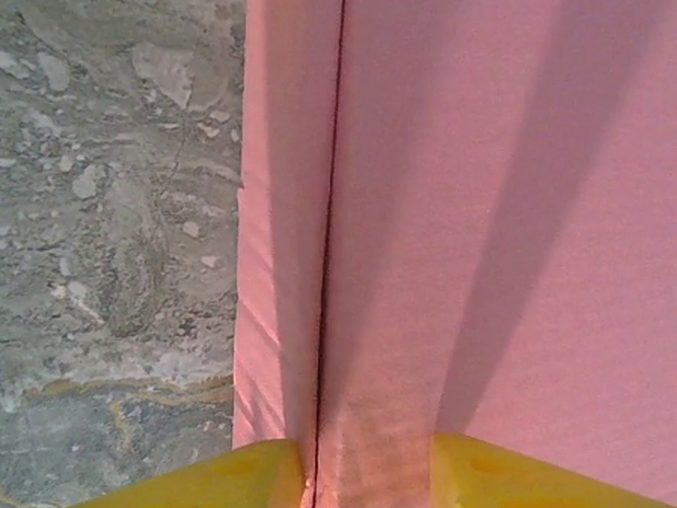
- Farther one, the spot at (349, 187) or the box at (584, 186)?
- The box at (584, 186).
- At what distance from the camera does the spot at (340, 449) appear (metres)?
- About 0.10 metres.
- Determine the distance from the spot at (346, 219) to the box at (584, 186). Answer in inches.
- About 2 inches.
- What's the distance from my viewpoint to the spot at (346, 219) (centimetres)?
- About 9 centimetres.
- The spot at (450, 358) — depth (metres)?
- About 0.10 metres.
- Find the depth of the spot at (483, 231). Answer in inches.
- About 4 inches.
